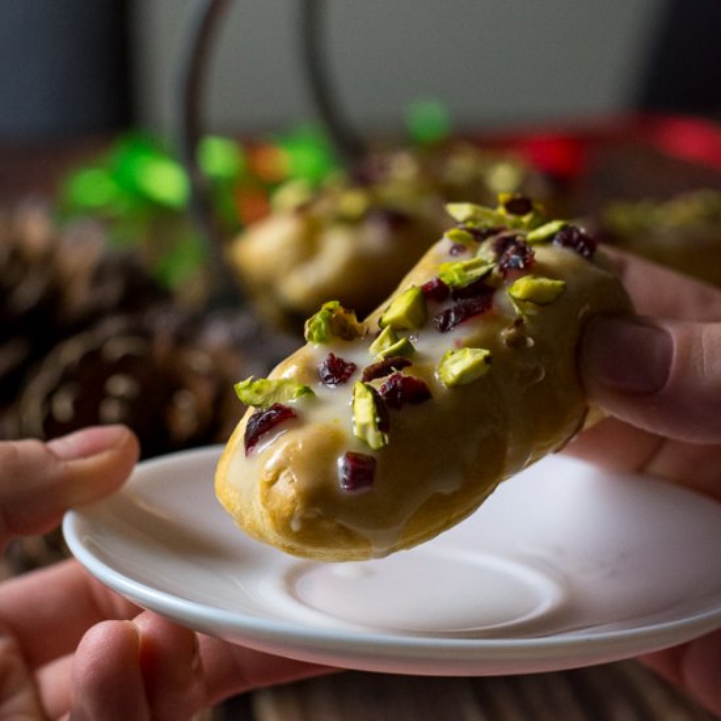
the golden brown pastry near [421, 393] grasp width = 3.7 centimetres
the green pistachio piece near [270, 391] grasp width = 0.4 centimetres
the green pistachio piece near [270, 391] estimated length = 1.2 centimetres
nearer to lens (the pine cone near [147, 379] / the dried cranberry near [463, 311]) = The dried cranberry
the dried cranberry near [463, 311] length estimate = 1.0 centimetres
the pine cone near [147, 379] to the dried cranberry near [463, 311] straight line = 18.1 centimetres
